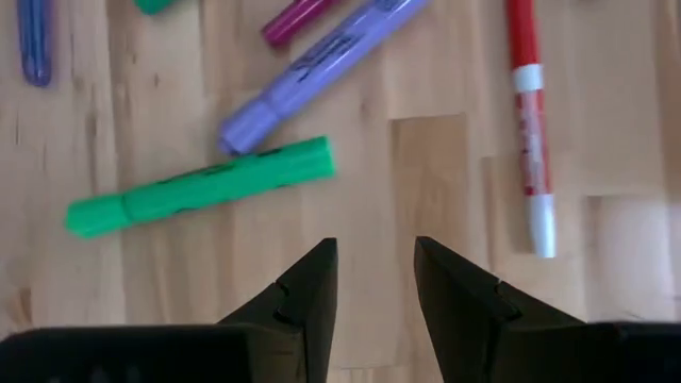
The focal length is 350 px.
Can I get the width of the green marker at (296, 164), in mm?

16 mm

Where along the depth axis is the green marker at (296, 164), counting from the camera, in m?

0.151 m

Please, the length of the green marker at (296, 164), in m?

0.118 m

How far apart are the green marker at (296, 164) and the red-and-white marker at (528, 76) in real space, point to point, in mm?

115 mm

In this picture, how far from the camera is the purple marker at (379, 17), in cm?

15.1 cm

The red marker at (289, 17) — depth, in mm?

159 mm

